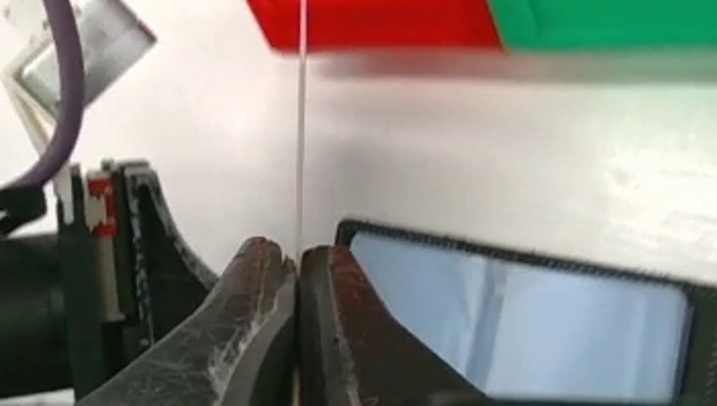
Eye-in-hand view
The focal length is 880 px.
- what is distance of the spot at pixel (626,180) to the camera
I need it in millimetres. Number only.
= 303
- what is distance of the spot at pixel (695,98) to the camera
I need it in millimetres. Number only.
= 293
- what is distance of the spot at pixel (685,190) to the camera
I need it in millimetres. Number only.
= 290
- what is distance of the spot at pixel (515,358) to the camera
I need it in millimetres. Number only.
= 310
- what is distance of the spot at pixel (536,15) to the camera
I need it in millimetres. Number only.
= 292
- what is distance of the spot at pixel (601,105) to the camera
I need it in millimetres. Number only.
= 314
